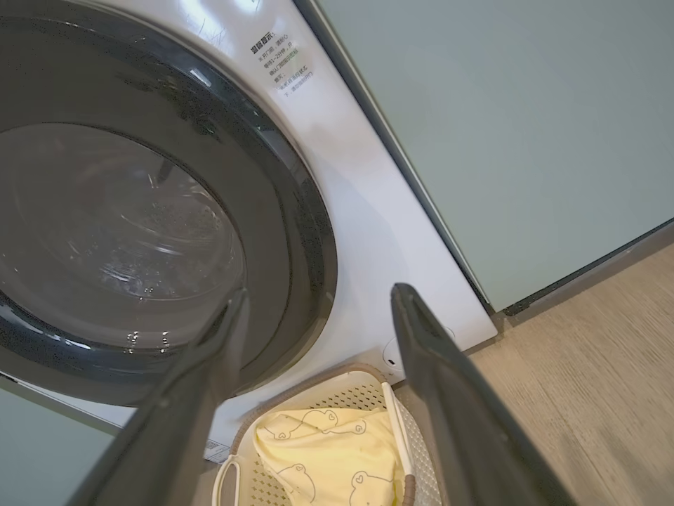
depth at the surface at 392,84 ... 290 mm
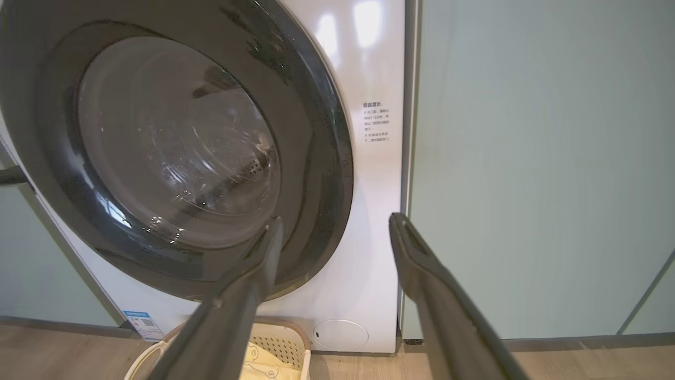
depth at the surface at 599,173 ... 307 mm
